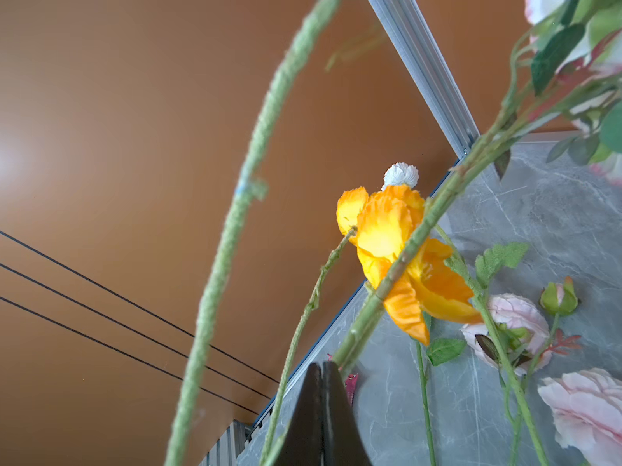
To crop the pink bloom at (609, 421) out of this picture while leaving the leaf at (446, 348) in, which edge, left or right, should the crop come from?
Right
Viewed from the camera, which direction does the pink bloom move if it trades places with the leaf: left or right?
Left
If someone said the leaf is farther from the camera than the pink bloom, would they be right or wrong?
Right
